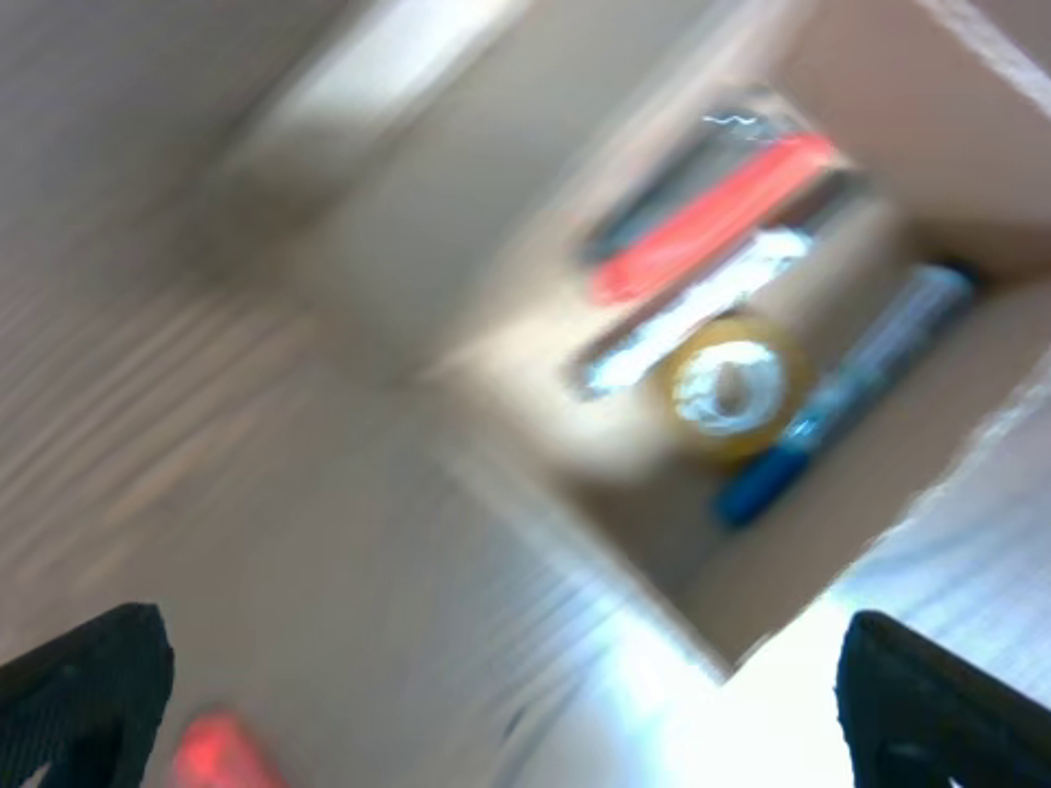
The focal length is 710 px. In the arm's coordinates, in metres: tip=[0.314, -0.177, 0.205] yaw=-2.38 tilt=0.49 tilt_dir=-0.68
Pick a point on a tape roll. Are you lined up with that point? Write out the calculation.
Tape roll: at (738, 373)
Where the gripper would land: (528, 490)
Gap right in the image ≈ 0.087 m
Gap up in the image ≈ 0.050 m
Image right, in the arm's axes = (cos(yaw), sin(yaw)) = (cos(-2.38), sin(-2.38)) = (-0.724, -0.690)
Image up, in the arm's axes = (-sin(yaw), cos(yaw)) = (0.690, -0.724)
Move = gap right × image right + gap up × image up = 0.087 × (-0.724, -0.690) + 0.050 × (0.690, -0.724) = (-0.028, -0.096) m
Goal = tip + move = (0.314, -0.177) + (-0.028, -0.096) = (0.286, -0.273) m
Length of the move = √((-0.028)² + (-0.096)²) = 0.100 m
Lined up (within 0.02 m)? 0.100 ≥ 0.02, so no
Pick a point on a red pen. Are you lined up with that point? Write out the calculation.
Red pen: at (723, 215)
Where the gripper would land: (528, 490)
Gap right in the image ≈ 0.079 m
Gap up in the image ≈ 0.113 m
Image right, in the arm's axes = (cos(yaw), sin(yaw)) = (cos(-2.38), sin(-2.38)) = (-0.724, -0.690)
Image up, in the arm's axes = (-sin(yaw), cos(yaw)) = (0.690, -0.724)
Move = gap right × image right + gap up × image up = 0.079 × (-0.724, -0.690) + 0.113 × (0.690, -0.724) = (0.021, -0.136) m
Goal = tip + move = (0.314, -0.177) + (0.021, -0.136) = (0.335, -0.313) m
Length of the move = √(0.021² + (-0.136)²) = 0.138 m
Lined up (within 0.02 m)? 0.138 ≥ 0.02, so no
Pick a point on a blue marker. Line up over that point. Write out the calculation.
Blue marker: at (938, 294)
Where the gripper would land: (528, 490)
Gap right in the image ≈ 0.164 m
Gap up in the image ≈ 0.082 m
Image right, in the arm's axes = (cos(yaw), sin(yaw)) = (cos(-2.38), sin(-2.38)) = (-0.724, -0.690)
Image up, in the arm's axes = (-sin(yaw), cos(yaw)) = (0.690, -0.724)
Move = gap right × image right + gap up × image up = 0.164 × (-0.724, -0.690) + 0.082 × (0.690, -0.724) = (-0.062, -0.173) m
Goal = tip + move = (0.314, -0.177) + (-0.062, -0.173) = (0.252, -0.350) m
Length of the move = √((-0.062)² + (-0.173)²) = 0.184 m
Already lined up (within 0.02 m)? 0.184 ≥ 0.02, so no
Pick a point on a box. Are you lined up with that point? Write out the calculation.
Box: at (1025, 195)
Where the gripper would land: (528, 490)
Gap right in the image ≈ 0.169 m
Gap up in the image ≈ 0.107 m
Image right, in the arm's axes = (cos(yaw), sin(yaw)) = (cos(-2.38), sin(-2.38)) = (-0.724, -0.690)
Image up, in the arm's axes = (-sin(yaw), cos(yaw)) = (0.690, -0.724)
Move = gap right × image right + gap up × image up = 0.169 × (-0.724, -0.690) + 0.107 × (0.690, -0.724) = (-0.049, -0.194) m
Goal = tip + move = (0.314, -0.177) + (-0.049, -0.194) = (0.265, -0.371) m
Length of the move = √((-0.049)² + (-0.194)²) = 0.200 m
Lined up (within 0.02 m)? 0.200 ≥ 0.02, so no
